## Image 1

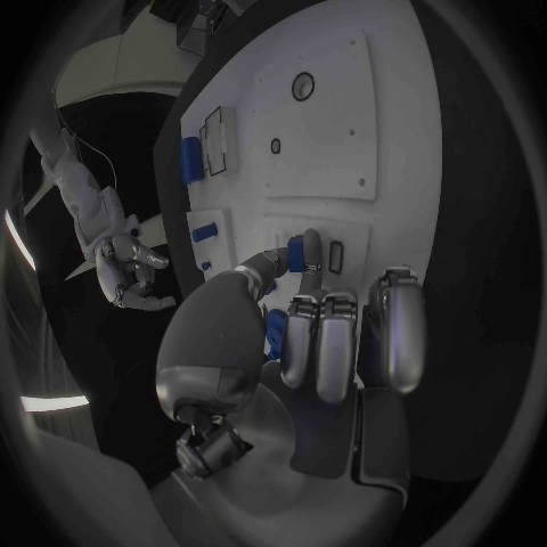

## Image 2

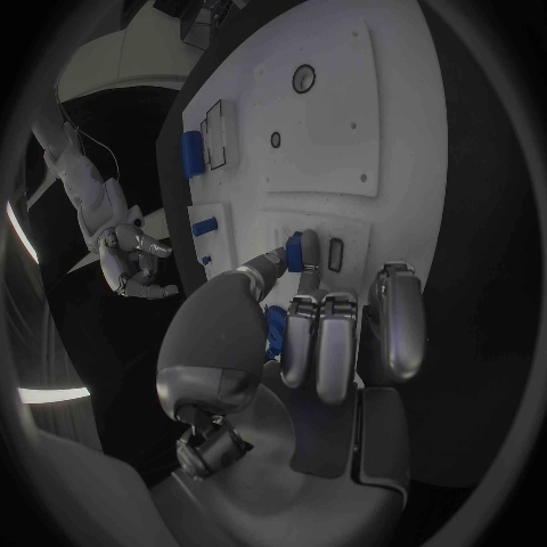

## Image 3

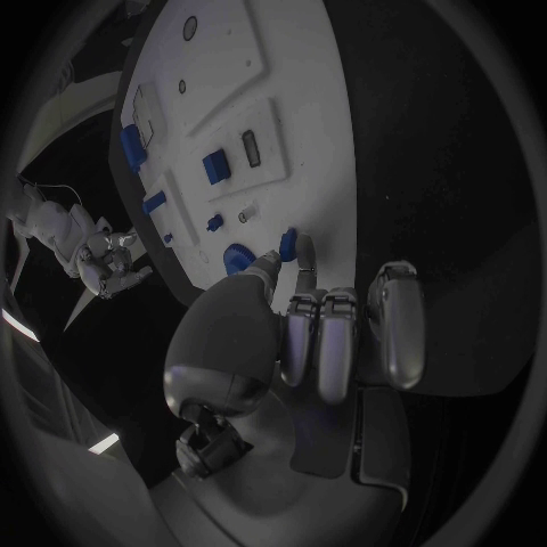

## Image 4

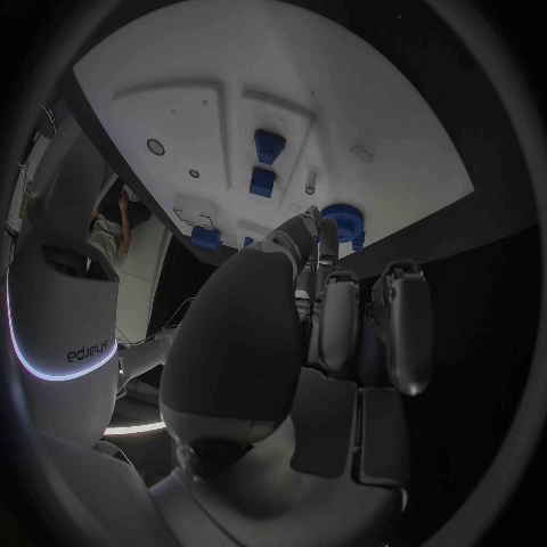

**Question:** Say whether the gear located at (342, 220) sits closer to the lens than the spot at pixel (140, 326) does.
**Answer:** yes

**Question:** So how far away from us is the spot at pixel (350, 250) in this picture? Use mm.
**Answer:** 268 mm

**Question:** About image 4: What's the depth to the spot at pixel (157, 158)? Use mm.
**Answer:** 125 mm

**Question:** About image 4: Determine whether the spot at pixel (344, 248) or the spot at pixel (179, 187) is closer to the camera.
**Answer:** the spot at pixel (179, 187)

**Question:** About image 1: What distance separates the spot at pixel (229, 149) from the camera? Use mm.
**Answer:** 158 mm

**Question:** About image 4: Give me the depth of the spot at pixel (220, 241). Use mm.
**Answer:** 355 mm

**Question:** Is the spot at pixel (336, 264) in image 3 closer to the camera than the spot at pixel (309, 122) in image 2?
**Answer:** no

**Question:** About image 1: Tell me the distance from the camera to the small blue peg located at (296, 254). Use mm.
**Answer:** 127 mm

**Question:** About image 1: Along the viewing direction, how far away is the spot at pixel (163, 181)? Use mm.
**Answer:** 383 mm

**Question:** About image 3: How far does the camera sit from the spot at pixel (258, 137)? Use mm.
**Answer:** 101 mm

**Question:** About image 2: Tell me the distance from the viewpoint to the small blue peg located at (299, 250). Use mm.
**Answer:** 124 mm

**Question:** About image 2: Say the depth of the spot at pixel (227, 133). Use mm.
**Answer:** 148 mm

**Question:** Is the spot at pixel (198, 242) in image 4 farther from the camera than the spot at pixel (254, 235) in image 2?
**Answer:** yes

